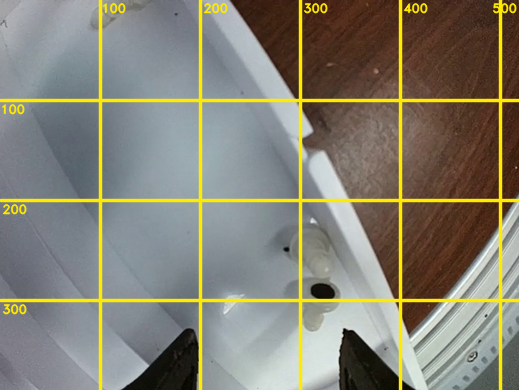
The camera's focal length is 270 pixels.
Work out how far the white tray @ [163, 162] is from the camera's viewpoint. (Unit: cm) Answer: Approx. 9.6 cm
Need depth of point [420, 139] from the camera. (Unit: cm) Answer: Approx. 10.6 cm
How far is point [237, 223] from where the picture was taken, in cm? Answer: Approx. 10.4 cm
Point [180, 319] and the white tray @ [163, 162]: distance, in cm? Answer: Approx. 6.9 cm
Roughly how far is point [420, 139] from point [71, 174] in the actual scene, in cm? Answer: Approx. 15.0 cm
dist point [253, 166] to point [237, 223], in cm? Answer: Approx. 2.2 cm
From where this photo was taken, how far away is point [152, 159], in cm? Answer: Approx. 9.5 cm
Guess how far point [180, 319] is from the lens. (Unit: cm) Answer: Approx. 11.2 cm
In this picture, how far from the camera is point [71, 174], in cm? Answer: Approx. 9.3 cm
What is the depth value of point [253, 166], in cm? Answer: Approx. 9.9 cm
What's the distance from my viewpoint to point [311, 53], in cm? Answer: Approx. 9.4 cm
